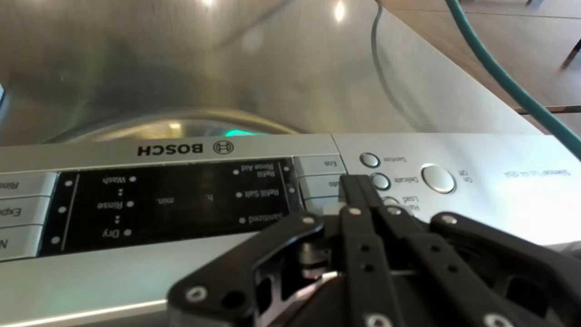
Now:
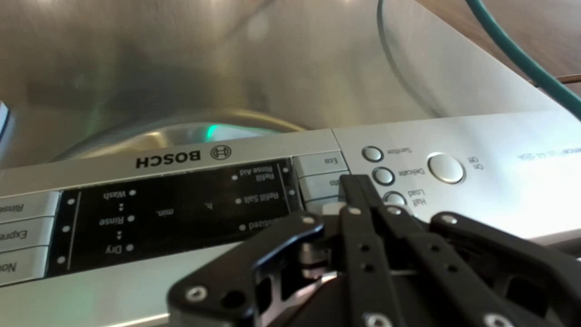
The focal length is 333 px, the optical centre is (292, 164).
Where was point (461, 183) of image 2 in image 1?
[452, 193]
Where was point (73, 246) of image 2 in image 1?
[68, 227]
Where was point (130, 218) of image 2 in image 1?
[130, 203]
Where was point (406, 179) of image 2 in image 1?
[401, 186]
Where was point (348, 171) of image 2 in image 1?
[347, 174]
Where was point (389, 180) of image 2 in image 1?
[385, 185]
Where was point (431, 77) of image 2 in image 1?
[423, 96]
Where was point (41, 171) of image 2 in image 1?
[39, 152]
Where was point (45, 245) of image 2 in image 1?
[39, 224]
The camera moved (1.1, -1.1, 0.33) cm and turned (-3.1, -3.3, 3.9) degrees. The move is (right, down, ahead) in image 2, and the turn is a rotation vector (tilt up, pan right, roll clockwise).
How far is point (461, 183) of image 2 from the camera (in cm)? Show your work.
Match in image 1: (452, 193)
Lens distortion: small
Corrected for the turn = (452, 193) rotated by (3.1, 3.3, -3.9) degrees = (477, 164)
Disparity in y = 164 − 183 = -19 px
Pixels from centre = 164 − 164 = 0 px
Depth = (focal length × move down − pixels from centre × move ahead) / disparity = (333 × (-1.1) − 0 × 0.33) / (-19) = (-366.3 − 0) / (-19) = -366.3 / (-19) = 19.3 cm
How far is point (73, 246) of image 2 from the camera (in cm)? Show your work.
Match in image 1: (68, 227)
Lens distortion: small
Corrected for the turn = (68, 227) rotated by (3.1, 3.3, -3.9) degrees = (101, 220)
Disparity in x = 101 − 73 = 28 px
Pixels from centre = 101 − 292 = -191 px
Depth = (focal length × move right − pixels from centre × move ahead) / disparity = (333 × 1.1 − (-191) × 0.33) / 28 = (366.3 − (-63.03)) / 28 = 429.33 / 28 = 15.3 cm
